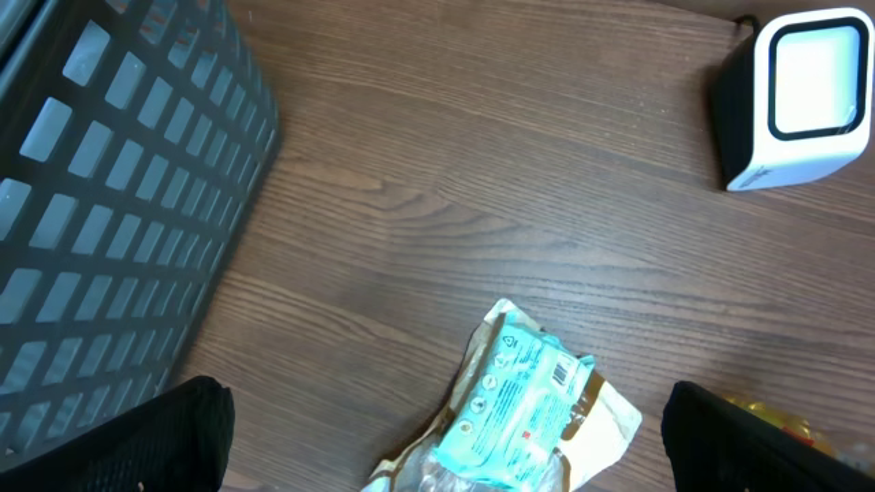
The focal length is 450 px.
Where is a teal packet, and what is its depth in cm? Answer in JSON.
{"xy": [499, 442], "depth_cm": 32.9}
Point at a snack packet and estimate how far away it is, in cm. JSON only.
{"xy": [536, 424], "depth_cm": 33.2}
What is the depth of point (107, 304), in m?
0.25
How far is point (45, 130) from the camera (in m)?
0.18
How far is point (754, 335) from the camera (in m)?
0.38
